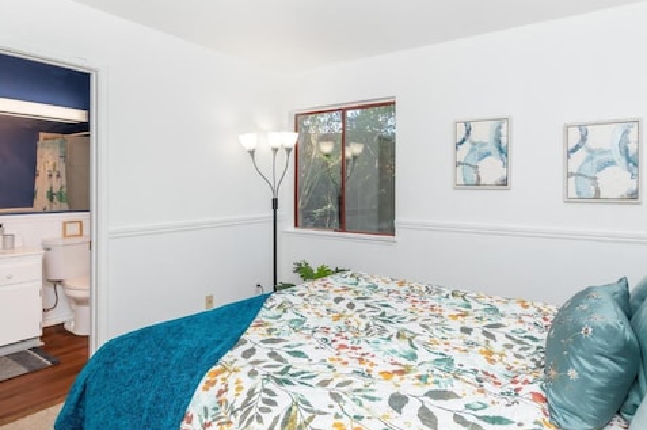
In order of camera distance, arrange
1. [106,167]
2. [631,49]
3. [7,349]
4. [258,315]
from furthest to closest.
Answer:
[7,349] > [106,167] > [631,49] > [258,315]

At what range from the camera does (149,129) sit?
3.23m

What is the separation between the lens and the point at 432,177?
3.41 meters

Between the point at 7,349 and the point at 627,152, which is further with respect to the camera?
the point at 7,349

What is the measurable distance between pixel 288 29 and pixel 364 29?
22.1 inches

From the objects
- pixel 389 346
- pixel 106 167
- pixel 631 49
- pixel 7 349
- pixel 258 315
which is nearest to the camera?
pixel 389 346

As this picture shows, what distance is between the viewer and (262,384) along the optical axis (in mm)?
1318

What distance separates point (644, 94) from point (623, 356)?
7.30ft

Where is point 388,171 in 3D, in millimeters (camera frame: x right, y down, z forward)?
(585, -388, 3741)

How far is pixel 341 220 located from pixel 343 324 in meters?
2.27

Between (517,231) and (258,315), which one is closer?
(258,315)

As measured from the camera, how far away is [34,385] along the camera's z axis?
3019mm

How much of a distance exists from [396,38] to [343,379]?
107 inches

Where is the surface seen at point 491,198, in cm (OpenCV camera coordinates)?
(127, -12, 312)

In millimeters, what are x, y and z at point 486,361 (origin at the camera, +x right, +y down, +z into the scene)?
(556, 497, 1437)

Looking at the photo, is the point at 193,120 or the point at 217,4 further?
the point at 193,120

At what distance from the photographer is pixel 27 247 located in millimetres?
3945

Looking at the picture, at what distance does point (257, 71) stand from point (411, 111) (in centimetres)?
155

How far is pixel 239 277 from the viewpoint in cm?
397

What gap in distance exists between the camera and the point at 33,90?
12.7 ft

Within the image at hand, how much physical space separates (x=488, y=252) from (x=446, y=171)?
0.71 metres

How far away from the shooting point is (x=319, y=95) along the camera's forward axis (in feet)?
13.4

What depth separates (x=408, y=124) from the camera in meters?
3.51
